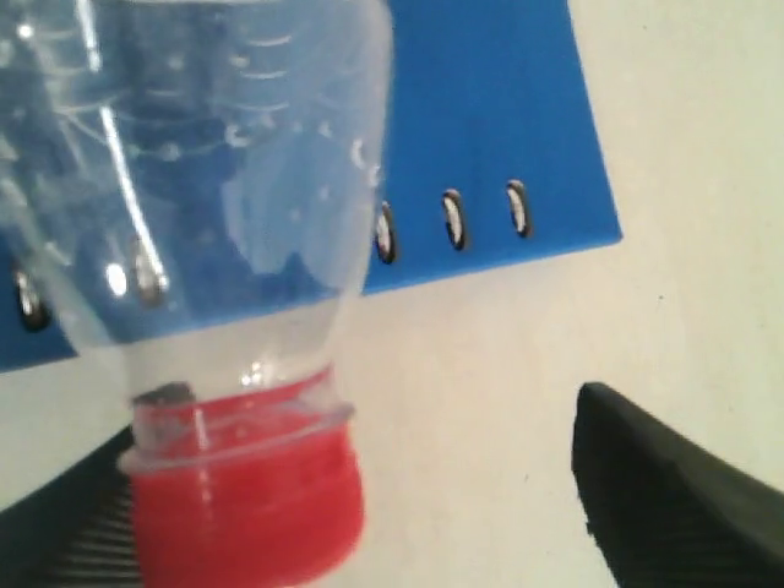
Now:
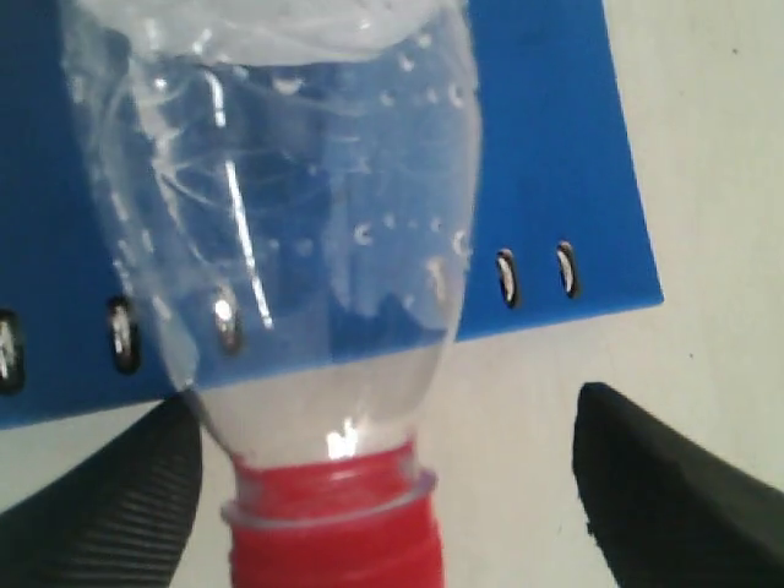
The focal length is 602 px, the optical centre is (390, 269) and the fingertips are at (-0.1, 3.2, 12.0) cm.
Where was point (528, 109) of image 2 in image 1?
[470, 42]
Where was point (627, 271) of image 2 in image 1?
[583, 208]
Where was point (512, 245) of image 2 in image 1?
[458, 185]
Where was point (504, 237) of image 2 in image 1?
[447, 177]
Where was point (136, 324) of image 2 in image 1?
[41, 280]
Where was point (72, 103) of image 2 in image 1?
out of view
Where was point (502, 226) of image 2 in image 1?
[445, 166]
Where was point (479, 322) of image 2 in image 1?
[424, 267]
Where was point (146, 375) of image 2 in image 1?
[53, 332]
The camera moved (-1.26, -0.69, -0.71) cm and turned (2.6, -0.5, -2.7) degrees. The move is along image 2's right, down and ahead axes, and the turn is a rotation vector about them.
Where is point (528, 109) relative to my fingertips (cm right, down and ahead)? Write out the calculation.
Same point in image 1: (470, 42)
Lens distortion: small
With the camera's turn undone = (470, 42) rotated by (-2.6, 0.5, 2.7) degrees = (484, 76)
Disparity in x = 484 − 528 = -44 px
Pixels from centre = 484 − 390 = 94 px
Depth = (focal length × move right − pixels from centre × move ahead) / disparity = (602 × (-1.26) − 94 × (-0.71)) / (-44) = (-758.52 − (-66.74)) / (-44) = -691.78 / (-44) = 15.7 cm
Right of the camera = (x − centre x) × depth / focal length = (528 − 390) × 15.7 / 602 = 3.6 cm
Down from the camera = (y − centre y) × depth / focal length = (109 − 269) × 15.7 / 602 = -4.2 cm
From the fingertips = (right, down, depth) − fingertips = (3.6, -4.2, 15.7) − (-0.1, 3.2, 12.0) = (3.7, -7.4, 3.7) cm
If I closed now, would that point be between the fingertips? no
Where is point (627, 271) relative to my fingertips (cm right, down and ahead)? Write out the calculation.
Same point in image 1: (583, 208)
Lens distortion: small
With the camera's turn undone = (583, 208) rotated by (-2.6, 0.5, 2.7) degrees = (590, 245)
Disparity in x = 590 − 627 = -37 px
Pixels from centre = 590 − 390 = 200 px
Depth = (focal length × move right − pixels from centre × move ahead) / disparity = (602 × (-1.26) − 200 × (-0.71)) / (-37) = (-758.52 − (-142)) / (-37) = -616.52 / (-37) = 16.7 cm
Right of the camera = (x − centre x) × depth / focal length = (627 − 390) × 16.7 / 602 = 6.6 cm
Down from the camera = (y − centre y) × depth / focal length = (271 − 269) × 16.7 / 602 = 0.1 cm
From the fingertips = (right, down, depth) − fingertips = (6.6, 0.1, 16.7) − (-0.1, 3.2, 12.0) = (6.7, -3.1, 4.7) cm
If I closed now, would that point be between the fingertips? no
